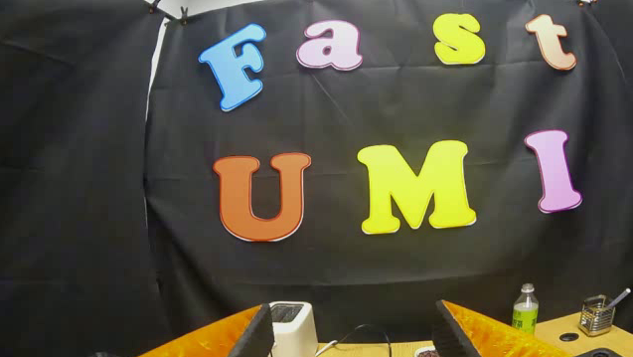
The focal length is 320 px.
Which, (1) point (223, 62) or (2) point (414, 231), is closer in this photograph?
(2) point (414, 231)

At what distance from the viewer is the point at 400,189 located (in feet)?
2.939

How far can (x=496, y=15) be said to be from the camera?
0.918 m

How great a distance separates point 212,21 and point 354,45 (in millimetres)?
599

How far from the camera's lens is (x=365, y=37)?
0.982 m

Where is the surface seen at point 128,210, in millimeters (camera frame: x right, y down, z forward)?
(-592, 115, 866)

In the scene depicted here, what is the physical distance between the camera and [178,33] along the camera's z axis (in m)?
1.085

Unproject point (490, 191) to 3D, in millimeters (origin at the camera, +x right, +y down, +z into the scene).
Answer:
(510, 47, 836)

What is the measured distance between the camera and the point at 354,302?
855mm

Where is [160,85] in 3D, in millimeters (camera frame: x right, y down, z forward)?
(-595, -385, 1042)

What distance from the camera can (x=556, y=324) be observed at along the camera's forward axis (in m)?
0.574

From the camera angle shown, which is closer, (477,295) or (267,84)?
(477,295)

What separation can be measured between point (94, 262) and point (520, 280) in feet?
4.058

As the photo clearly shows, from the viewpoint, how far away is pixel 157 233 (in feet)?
3.120

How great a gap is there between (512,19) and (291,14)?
0.853 m

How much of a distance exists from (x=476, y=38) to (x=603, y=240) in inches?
35.17

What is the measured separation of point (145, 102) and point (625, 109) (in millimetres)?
1680

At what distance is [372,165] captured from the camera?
91.7 centimetres

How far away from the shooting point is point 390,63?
956mm

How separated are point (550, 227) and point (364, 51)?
879mm

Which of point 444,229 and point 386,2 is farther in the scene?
point 386,2
